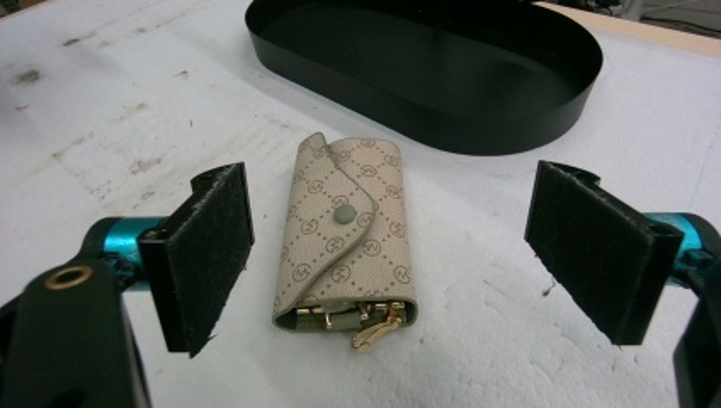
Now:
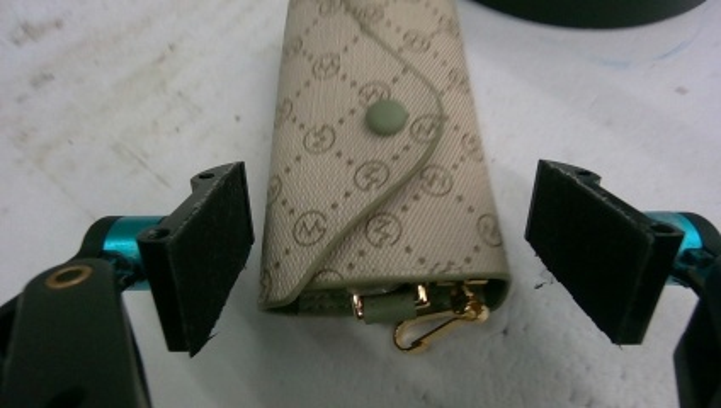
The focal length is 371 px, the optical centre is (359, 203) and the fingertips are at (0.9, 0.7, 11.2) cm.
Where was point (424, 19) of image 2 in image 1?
[375, 157]
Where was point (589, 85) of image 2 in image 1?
[484, 190]
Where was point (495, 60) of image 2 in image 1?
[427, 176]
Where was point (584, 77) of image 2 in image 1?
[481, 185]
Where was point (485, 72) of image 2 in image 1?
[419, 184]
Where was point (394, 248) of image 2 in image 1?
[345, 282]
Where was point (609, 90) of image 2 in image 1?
[497, 193]
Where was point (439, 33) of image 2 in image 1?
[383, 164]
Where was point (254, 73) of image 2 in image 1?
[276, 188]
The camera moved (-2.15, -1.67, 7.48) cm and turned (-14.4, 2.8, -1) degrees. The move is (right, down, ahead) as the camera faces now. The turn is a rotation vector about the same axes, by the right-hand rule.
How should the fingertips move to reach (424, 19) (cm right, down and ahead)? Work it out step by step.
In image 1: (375, 157)
Lens distortion: small
With the camera's turn undone = (375, 157) rotated by (14.4, -2.8, 1) degrees = (359, 57)
Parallax in x = 359 − 424 = -65 px
Pixels from centre = 359 − 359 = 0 px
Depth = (focal length × move right − pixels from centre × move ahead) ÷ parallax = (371 × (-2.15) − 0 × 7.48) ÷ (-65) = (-797.65 − 0) ÷ (-65) = -797.65 ÷ (-65) = 12.3 cm
Right of the camera = (x − centre x) × depth ÷ focal length = (424 − 359) × 12.3 ÷ 371 = 2.2 cm
Down from the camera = (y − centre y) × depth ÷ focal length = (19 − 203) × 12.3 ÷ 371 = -6.1 cm
Offset = (right, down, depth) − fingertips = (2.2, -6.1, 12.3) − (0.9, 0.7, 11.2) = (1.3, -6.8, 1.1) cm
Between the fingers? no
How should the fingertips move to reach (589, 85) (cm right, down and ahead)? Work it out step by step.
In image 1: (484, 190)
Lens distortion: small
With the camera's turn undone = (484, 190) rotated by (14.4, -2.8, 1) degrees = (470, 97)
Parallax in x = 470 − 589 = -119 px
Pixels from centre = 470 − 359 = 111 px
Depth = (focal length × move right − pixels from centre × move ahead) ÷ parallax = (371 × (-2.15) − 111 × 7.48) ÷ (-119) = (-797.65 − 830.28) ÷ (-119) = -1627.93 ÷ (-119) = 13.7 cm
Right of the camera = (x − centre x) × depth ÷ focal length = (589 − 359) × 13.7 ÷ 371 = 8.5 cm
Down from the camera = (y − centre y) × depth ÷ focal length = (85 − 203) × 13.7 ÷ 371 = -4.4 cm
Offset = (right, down, depth) − fingertips = (8.5, -4.4, 13.7) − (0.9, 0.7, 11.2) = (7.6, -5.1, 2.5) cm
Between the fingers? no
